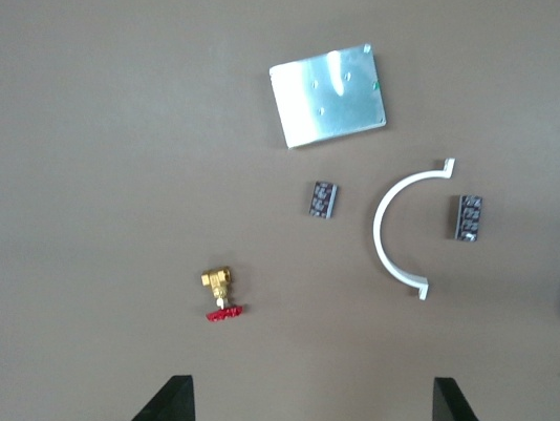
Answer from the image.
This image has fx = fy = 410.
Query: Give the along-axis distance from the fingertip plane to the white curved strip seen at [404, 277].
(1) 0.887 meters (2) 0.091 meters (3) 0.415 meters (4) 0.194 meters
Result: (3) 0.415 meters
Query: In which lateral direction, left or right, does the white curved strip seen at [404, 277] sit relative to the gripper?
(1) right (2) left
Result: (1) right
